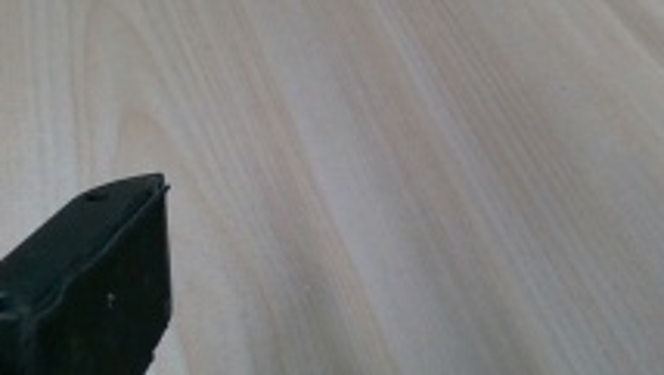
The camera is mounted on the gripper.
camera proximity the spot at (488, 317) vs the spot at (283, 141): The spot at (488, 317).
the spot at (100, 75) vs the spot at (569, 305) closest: The spot at (569, 305).
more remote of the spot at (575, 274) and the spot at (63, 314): The spot at (575, 274).
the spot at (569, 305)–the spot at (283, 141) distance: 76 millimetres.
